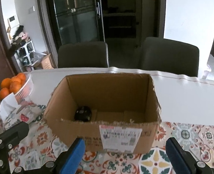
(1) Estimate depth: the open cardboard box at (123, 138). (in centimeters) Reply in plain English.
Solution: In this image, the depth of the open cardboard box at (123, 138) is roughly 22 cm.
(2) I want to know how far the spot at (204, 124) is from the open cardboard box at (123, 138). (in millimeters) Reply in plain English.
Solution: distance from the spot at (204, 124) to the open cardboard box at (123, 138) is roughly 309 mm
